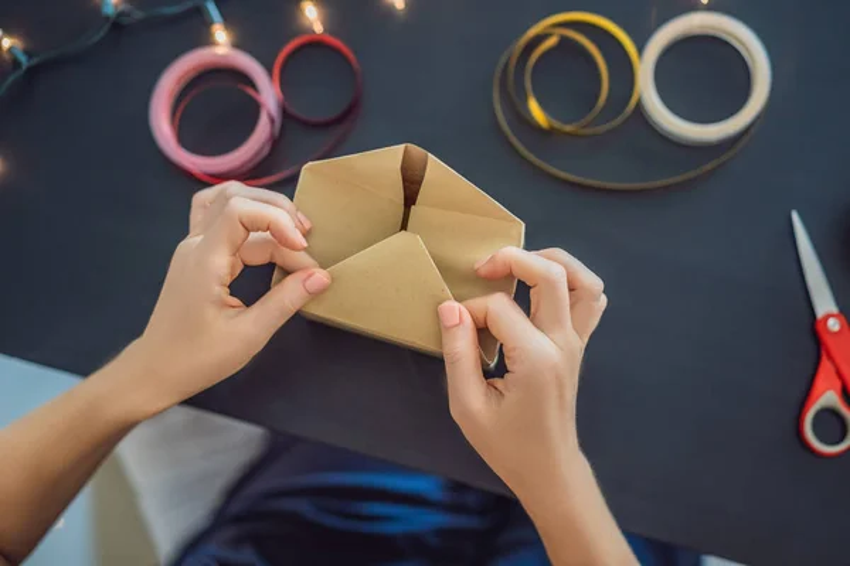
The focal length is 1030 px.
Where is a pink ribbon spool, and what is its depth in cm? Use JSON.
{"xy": [176, 88], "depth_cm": 61.8}
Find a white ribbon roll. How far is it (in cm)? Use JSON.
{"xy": [724, 34], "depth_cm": 60.7}
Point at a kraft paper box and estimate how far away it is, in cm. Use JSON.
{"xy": [400, 244], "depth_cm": 51.6}
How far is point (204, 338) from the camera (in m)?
0.537
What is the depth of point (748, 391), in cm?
57.4
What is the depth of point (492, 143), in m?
0.605
